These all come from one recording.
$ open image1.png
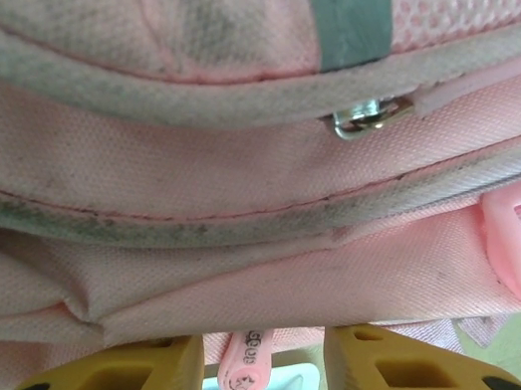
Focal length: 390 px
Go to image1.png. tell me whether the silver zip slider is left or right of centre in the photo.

right

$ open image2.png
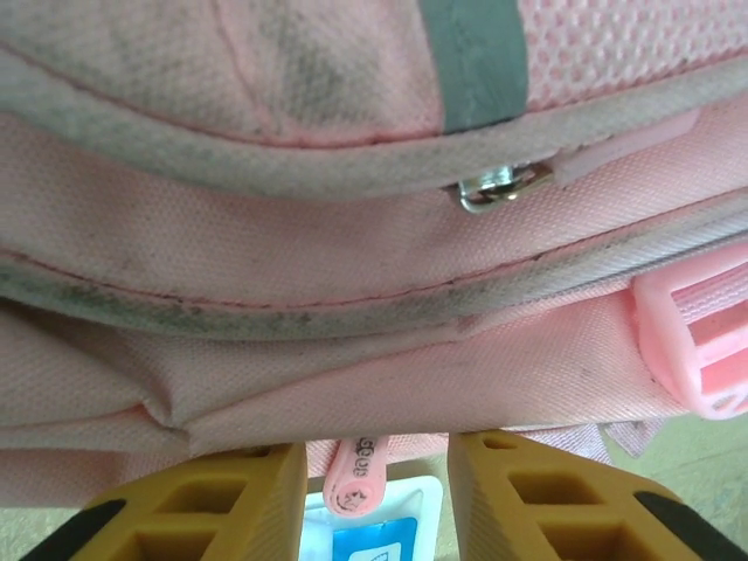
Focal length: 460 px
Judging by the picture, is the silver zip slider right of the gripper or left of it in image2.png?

right

